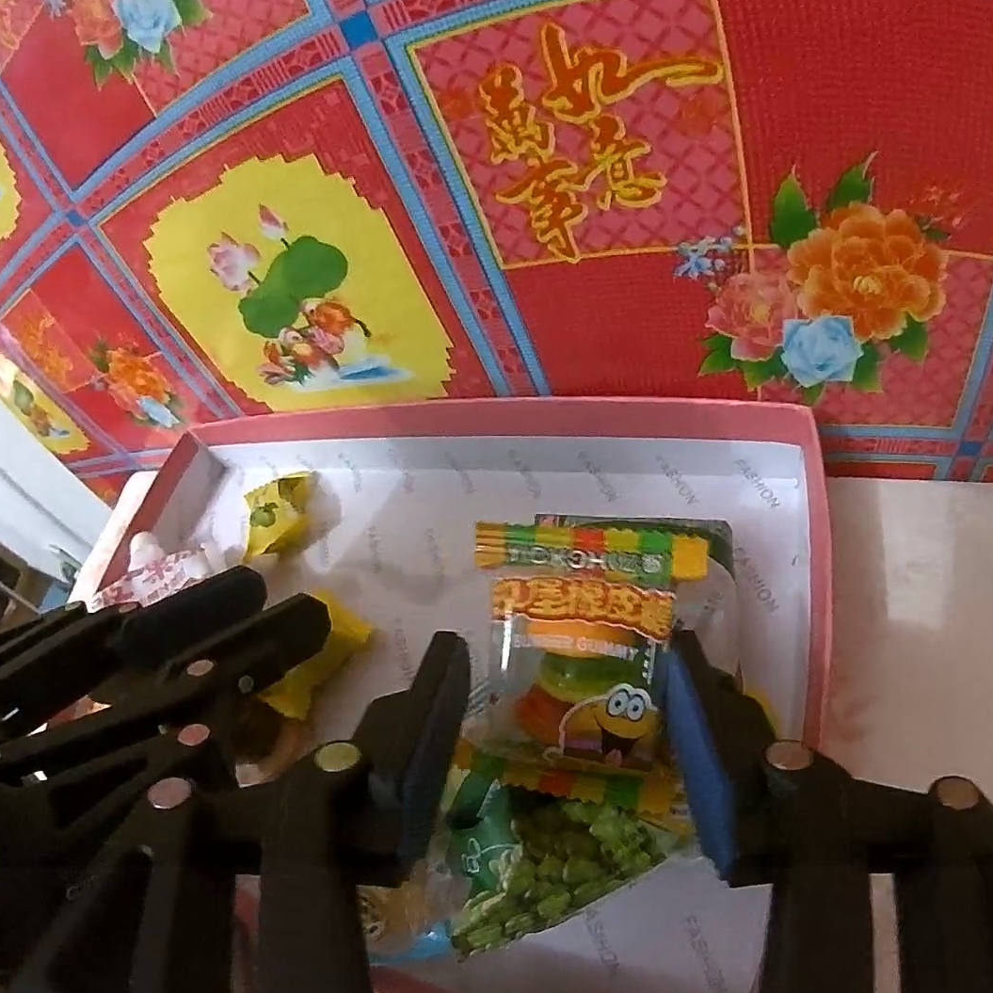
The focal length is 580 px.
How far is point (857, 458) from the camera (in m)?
0.17
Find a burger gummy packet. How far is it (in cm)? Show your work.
Location: (568, 691)
Endpoints: (578, 768), (593, 526)
Span in pixels = √((593 − 578)² + (768 − 526)²) = 242 px
True span ≈ 5.1 cm
Depth = focal length × true span ÷ span in pixels = 580 × 5.1 ÷ 242 = 12.2 cm
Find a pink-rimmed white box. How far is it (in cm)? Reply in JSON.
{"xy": [648, 980], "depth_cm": 10.5}
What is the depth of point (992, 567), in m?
0.14
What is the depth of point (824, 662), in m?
0.11
